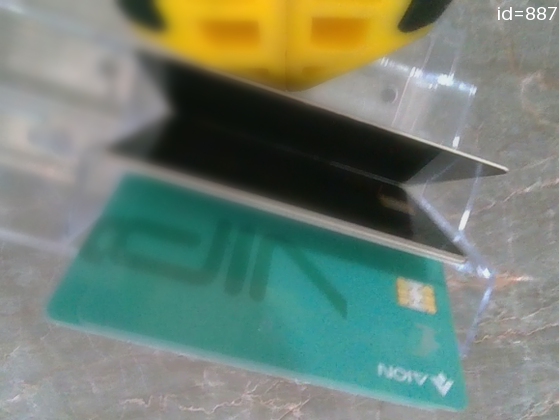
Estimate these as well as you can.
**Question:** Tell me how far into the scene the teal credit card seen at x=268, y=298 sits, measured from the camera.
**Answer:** 0.084 m

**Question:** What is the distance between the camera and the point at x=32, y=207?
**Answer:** 0.176 m

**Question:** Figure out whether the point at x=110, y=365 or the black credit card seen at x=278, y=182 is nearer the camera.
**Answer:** the black credit card seen at x=278, y=182

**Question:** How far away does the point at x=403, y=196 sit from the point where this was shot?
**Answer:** 0.120 m

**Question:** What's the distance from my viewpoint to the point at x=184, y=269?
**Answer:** 0.082 m

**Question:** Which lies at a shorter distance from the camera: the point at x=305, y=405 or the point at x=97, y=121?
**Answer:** the point at x=97, y=121

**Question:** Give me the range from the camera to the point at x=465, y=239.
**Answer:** 0.193 m

